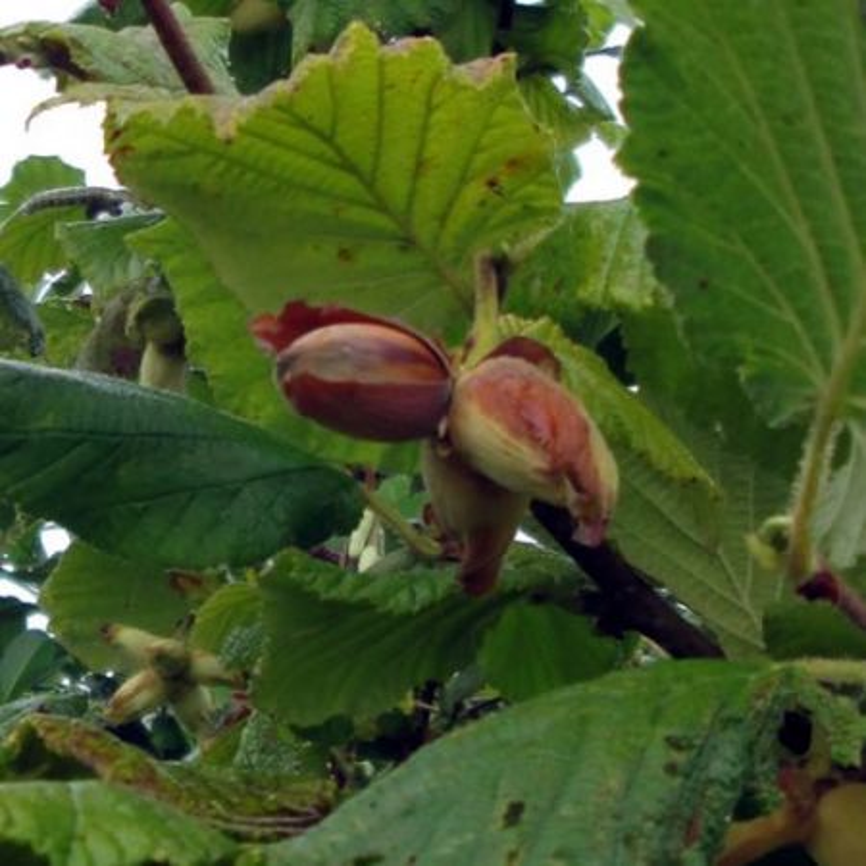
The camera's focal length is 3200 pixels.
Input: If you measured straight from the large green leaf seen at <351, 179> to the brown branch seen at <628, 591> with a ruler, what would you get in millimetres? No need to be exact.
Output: 82 mm
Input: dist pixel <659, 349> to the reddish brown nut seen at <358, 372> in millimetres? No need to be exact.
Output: 80 mm
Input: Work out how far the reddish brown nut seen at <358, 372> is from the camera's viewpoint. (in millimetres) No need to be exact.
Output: 475 mm
